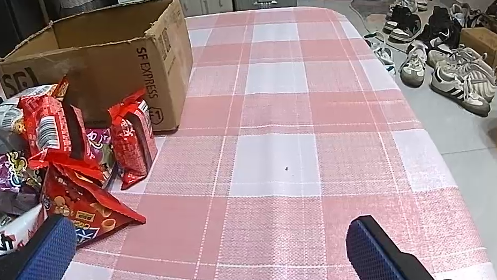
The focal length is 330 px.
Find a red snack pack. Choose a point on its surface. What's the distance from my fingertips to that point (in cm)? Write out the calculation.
Where the fingertips would meet: at (212, 220), depth ≈ 12.9 cm
Red snack pack: at (134, 145), depth ≈ 26.9 cm
Forward = object depth − fingertip depth = 26.9 − 12.9 = 14.0 cm
Right of the fingertips ≈ -6.4 cm
Down from the fingertips ≈ -2.3 cm
Distance = √(forward² + right² + down²) = √(14.0² + (-6.4)² + (-2.3)²) = 15.6 cm
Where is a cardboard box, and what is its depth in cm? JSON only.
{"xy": [113, 51], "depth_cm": 28.2}
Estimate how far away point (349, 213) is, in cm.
22.6
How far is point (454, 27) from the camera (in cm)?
123.1
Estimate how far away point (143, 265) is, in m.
0.217
